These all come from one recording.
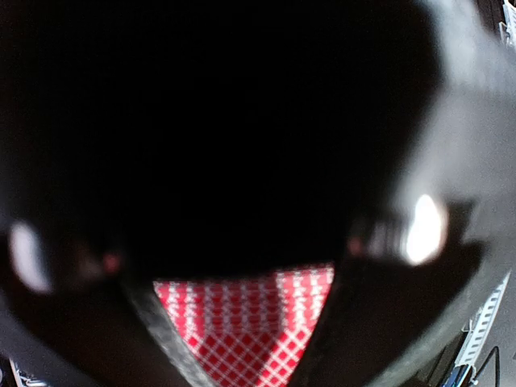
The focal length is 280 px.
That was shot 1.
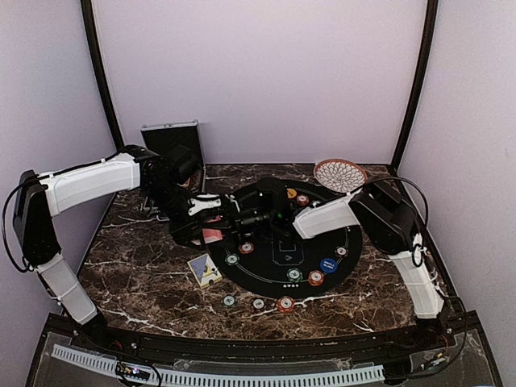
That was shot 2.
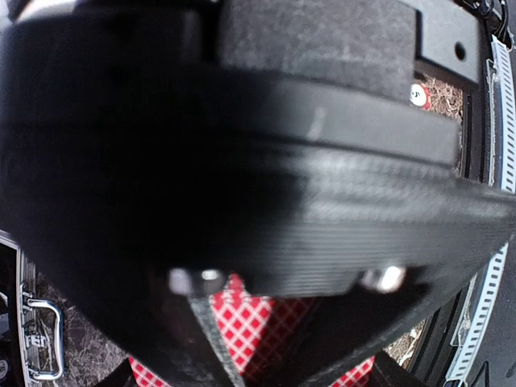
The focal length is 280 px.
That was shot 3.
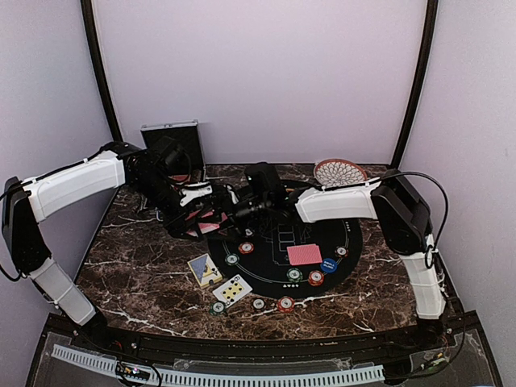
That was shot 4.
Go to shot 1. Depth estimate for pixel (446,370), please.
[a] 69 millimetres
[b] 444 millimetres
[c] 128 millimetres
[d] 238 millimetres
d

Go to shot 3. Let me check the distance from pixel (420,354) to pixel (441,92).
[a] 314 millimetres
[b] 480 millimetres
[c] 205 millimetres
a

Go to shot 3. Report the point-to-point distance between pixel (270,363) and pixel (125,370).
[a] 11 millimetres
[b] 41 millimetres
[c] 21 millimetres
b

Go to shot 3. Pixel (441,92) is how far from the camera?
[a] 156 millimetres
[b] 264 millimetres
b

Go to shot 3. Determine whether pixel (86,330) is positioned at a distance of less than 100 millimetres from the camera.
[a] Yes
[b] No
b

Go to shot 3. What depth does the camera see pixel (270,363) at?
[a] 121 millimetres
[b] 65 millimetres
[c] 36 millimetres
b

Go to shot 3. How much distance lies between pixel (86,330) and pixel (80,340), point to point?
18 millimetres

